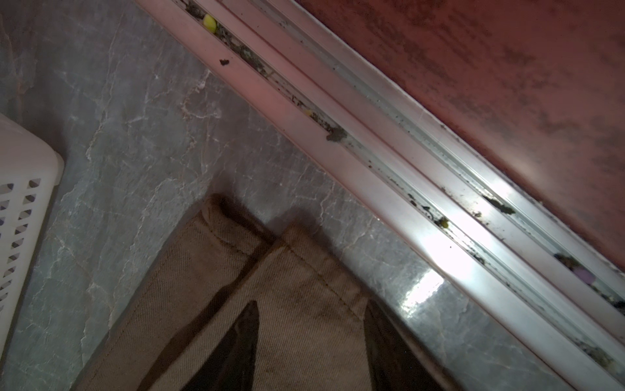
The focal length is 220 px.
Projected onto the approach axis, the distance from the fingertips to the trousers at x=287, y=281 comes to 36 mm.
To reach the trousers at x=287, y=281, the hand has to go left.
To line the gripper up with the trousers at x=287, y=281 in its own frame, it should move 12 mm to the left and 20 mm down.
